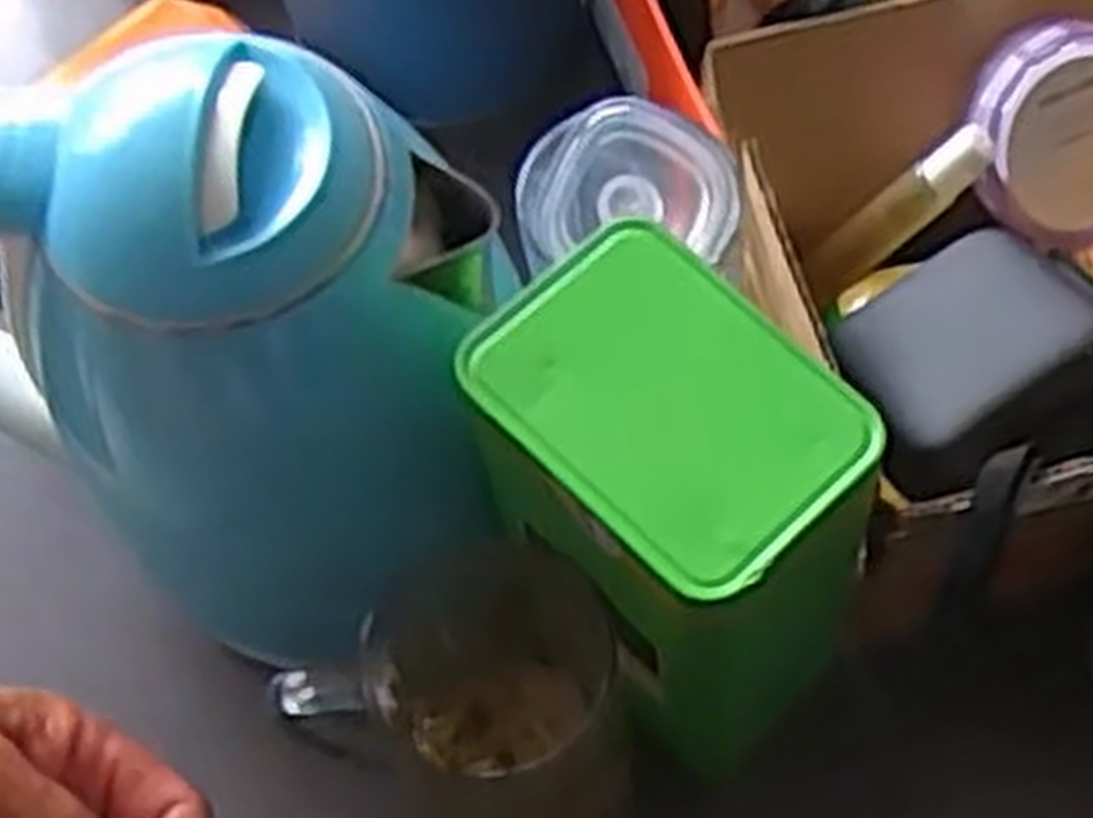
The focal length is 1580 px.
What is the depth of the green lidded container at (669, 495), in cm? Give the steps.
Edge pixels: (481, 321), (826, 665)
Actual size: about 15.3 cm
Size in pixels = sqrt((826 - 481)^2 + (665 - 321)^2) = 487 px
Distance from the camera = focal length * actual size / size in pixels = 1580 * 15.3 / 487 = 49.6 cm
